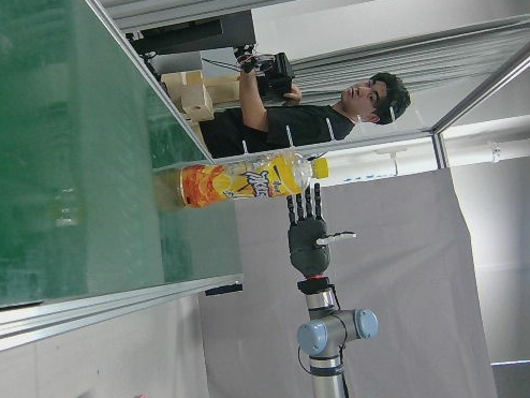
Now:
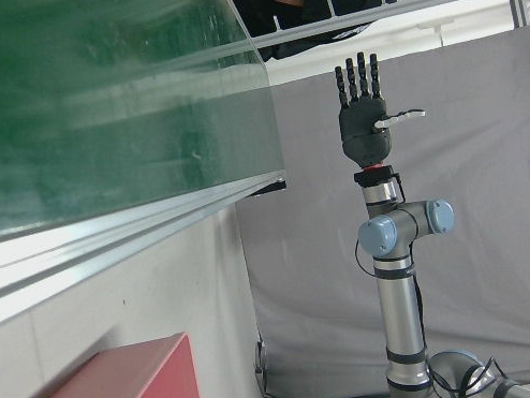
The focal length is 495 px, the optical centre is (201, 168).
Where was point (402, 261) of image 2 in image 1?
[332, 360]
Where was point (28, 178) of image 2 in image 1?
[94, 274]
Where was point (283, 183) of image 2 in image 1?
[240, 286]
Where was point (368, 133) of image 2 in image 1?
[311, 248]
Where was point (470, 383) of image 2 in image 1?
out of view
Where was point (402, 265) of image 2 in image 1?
[332, 364]
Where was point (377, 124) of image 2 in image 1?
[318, 241]
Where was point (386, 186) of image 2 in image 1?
[325, 294]
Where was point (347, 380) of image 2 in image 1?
out of view
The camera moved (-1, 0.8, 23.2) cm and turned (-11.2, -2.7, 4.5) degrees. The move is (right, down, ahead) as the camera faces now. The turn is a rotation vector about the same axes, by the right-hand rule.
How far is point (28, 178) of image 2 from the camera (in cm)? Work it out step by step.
Same point in image 1: (94, 274)
Lens distortion: small
Corrected for the turn = (94, 274) rotated by (11.2, 2.7, -4.5) degrees = (125, 182)
Parallax in x = 125 - 28 = 97 px
Pixels from centre = 125 - 201 = -76 px
Depth = (focal length * move right - pixels from centre * move ahead) / parallax = (495 * (-1) - (-76) * 23.2) / 97 = (-495 - (-1763.2)) / 97 = 1268.2 / 97 = 13.1 cm
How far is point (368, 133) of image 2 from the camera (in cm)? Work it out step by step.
Same point in image 1: (311, 248)
Lens distortion: small
Corrected for the turn = (311, 248) rotated by (11.2, 2.7, -4.5) degrees = (337, 141)
Parallax in x = 337 - 368 = -31 px
Pixels from centre = 337 - 201 = 136 px
Depth = (focal length * move right - pixels from centre * move ahead) / parallax = (495 * (-1) - 136 * 23.2) / (-31) = (-495 - 3155.2) / (-31) = -3650.2 / (-31) = 117.7 cm
